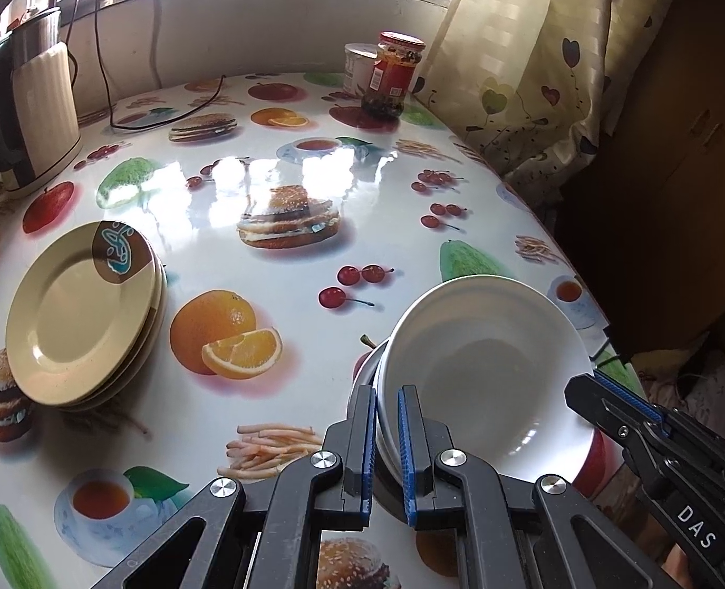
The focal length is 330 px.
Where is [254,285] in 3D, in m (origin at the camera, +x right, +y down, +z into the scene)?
(-0.080, -0.007, 0.233)

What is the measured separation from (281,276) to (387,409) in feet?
0.52

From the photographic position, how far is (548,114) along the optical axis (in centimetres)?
52.8

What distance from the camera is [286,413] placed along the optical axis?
0.19 metres

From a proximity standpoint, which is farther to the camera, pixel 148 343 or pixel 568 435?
pixel 148 343

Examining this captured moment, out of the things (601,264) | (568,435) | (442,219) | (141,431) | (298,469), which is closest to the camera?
(298,469)

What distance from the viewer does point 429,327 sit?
0.454ft

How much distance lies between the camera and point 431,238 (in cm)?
30.3

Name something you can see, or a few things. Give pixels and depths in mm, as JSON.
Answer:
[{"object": "table", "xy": [291, 149], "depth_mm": 343}]

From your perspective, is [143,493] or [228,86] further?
[228,86]

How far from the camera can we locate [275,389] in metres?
0.20

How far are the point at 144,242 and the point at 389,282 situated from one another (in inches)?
7.63

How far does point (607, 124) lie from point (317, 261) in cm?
99.4

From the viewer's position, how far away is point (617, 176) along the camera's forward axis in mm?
699

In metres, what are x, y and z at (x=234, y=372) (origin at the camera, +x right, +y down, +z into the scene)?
(-0.083, 0.049, 0.194)

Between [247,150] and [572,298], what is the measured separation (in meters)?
0.40

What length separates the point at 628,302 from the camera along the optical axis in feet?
2.45

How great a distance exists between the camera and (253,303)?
225 millimetres
